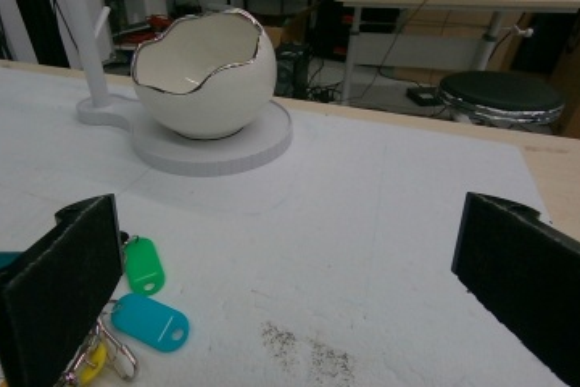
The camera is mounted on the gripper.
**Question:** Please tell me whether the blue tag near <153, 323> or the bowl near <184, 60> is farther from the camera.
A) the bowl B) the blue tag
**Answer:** A)

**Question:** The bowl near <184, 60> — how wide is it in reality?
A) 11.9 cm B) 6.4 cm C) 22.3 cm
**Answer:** A)

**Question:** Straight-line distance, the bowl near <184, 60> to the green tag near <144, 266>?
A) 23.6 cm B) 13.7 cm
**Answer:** A)

